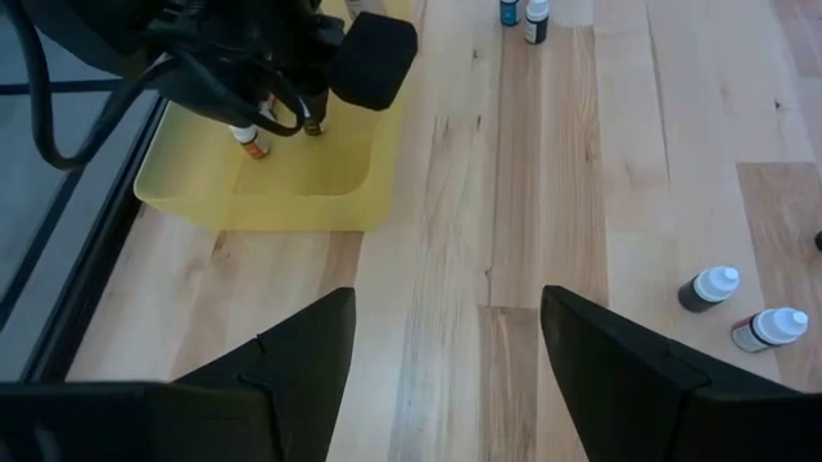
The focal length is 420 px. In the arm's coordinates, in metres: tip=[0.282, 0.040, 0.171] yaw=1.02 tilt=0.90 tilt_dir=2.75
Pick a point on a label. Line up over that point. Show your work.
Label: at (743, 335)
Where the gripper would land: (487, 405)
Error right in the image: about 0.148 m
Error up in the image: about 0.030 m
Image right, in the arm's axes = (cos(yaw), sin(yaw)) = (cos(1.02), sin(1.02)) = (0.523, 0.852)
Image up, in the arm's axes = (-sin(yaw), cos(yaw)) = (-0.852, 0.523)
Move = error right * image right + error up * image up = 0.148 * (0.523, 0.852) + 0.030 * (-0.852, 0.523) = (0.052, 0.142) m
Goal = tip + move = (0.282, 0.040) + (0.052, 0.142) = (0.334, 0.182) m
Length of the move = sqrt(0.052^2 + 0.142^2) = 0.151 m
Lined up already (within 0.02 m)? 0.151 >= 0.02, so no
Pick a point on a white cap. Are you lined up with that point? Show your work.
White cap: at (717, 280)
Where the gripper would land: (487, 405)
Error right in the image: about 0.131 m
Error up in the image: about 0.052 m
Image right, in the arm's axes = (cos(yaw), sin(yaw)) = (cos(1.02), sin(1.02)) = (0.523, 0.852)
Image up, in the arm's axes = (-sin(yaw), cos(yaw)) = (-0.852, 0.523)
Move = error right * image right + error up * image up = 0.131 * (0.523, 0.852) + 0.052 * (-0.852, 0.523) = (0.024, 0.139) m
Goal = tip + move = (0.282, 0.040) + (0.024, 0.139) = (0.306, 0.179) m
Length of the move = sqrt(0.024^2 + 0.139^2) = 0.141 m
Lined up (within 0.02 m)? 0.141 >= 0.02, so no
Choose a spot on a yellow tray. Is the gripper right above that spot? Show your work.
Yellow tray: at (292, 177)
Where the gripper would land: (487, 405)
Error right in the image: about -0.151 m
Error up in the image: about 0.189 m
Image right, in the arm's axes = (cos(yaw), sin(yaw)) = (cos(1.02), sin(1.02)) = (0.523, 0.852)
Image up, in the arm's axes = (-sin(yaw), cos(yaw)) = (-0.852, 0.523)
Move = error right * image right + error up * image up = -0.151 * (0.523, 0.852) + 0.189 * (-0.852, 0.523) = (-0.240, -0.030) m
Goal = tip + move = (0.282, 0.040) + (-0.240, -0.030) = (0.042, 0.010) m
Length of the move = sqrt((-0.240)^2 + (-0.030)^2) = 0.242 m
Lined up (within 0.02 m)? 0.242 >= 0.02, so no
